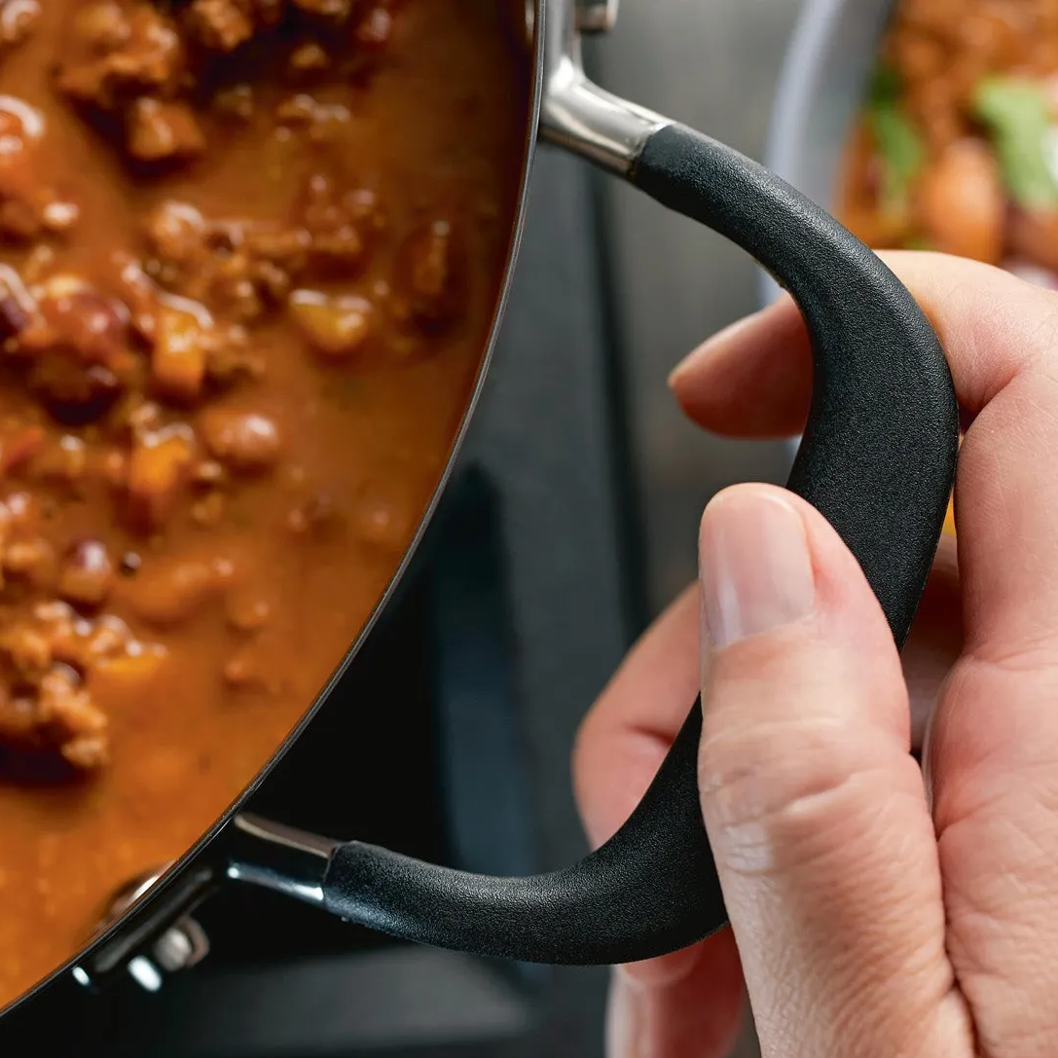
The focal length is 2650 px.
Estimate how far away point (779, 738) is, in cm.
23.0
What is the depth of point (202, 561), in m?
0.280
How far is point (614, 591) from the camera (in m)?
0.323
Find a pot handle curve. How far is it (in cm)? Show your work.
Pixel: (835, 472)
Endpoints: (485, 951), (882, 268)
Span in the image = sqrt((882 - 485)^2 + (951 - 268)^2) = 790 px
True span ≈ 7.2 cm
Distance from the camera = focal length * true span / span in the image = 2650 * 7.2 / 790 = 24.2 cm
